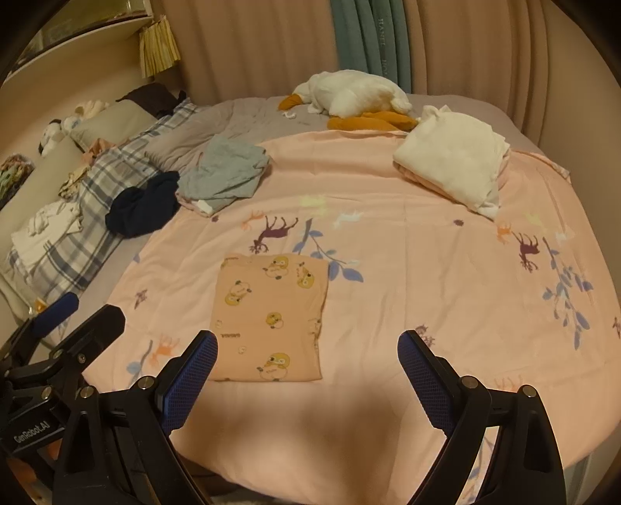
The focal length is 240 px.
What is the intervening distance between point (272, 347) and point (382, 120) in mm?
667

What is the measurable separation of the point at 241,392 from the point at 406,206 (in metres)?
0.49

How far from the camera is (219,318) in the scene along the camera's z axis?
365 millimetres

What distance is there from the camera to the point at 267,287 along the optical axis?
1.262 ft

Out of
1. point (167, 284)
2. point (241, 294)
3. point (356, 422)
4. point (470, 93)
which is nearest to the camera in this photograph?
point (356, 422)

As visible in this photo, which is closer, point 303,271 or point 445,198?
point 303,271

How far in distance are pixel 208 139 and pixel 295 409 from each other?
1011 millimetres

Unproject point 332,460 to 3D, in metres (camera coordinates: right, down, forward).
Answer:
(0.026, 0.243, 0.225)

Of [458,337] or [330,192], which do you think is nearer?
[458,337]

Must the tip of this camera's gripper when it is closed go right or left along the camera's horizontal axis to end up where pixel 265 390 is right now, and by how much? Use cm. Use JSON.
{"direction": "left", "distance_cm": 6.6}

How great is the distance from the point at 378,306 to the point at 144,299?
1.623 ft

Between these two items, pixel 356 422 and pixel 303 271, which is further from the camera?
pixel 303 271

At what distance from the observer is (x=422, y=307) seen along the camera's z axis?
13.58 inches

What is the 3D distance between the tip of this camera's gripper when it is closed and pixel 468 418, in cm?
9.3

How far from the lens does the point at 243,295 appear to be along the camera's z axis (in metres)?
0.38

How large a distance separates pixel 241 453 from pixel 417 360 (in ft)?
0.98

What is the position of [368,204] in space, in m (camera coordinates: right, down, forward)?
(0.130, -0.142, 0.518)

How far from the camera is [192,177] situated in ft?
2.00

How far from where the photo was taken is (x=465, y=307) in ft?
1.08

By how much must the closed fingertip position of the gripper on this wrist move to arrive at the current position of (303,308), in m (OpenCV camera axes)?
(-0.014, 0.028, 0.233)

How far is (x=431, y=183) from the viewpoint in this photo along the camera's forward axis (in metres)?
0.49

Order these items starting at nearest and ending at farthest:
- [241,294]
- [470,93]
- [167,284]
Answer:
[241,294], [167,284], [470,93]

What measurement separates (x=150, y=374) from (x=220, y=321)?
0.18m

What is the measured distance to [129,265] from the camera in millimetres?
521

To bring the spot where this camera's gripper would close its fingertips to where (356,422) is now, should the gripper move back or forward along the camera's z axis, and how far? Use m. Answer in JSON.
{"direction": "forward", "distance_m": 0.125}

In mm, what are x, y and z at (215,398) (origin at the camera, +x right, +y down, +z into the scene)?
(-144, 197, 294)

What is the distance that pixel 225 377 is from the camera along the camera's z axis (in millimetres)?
310
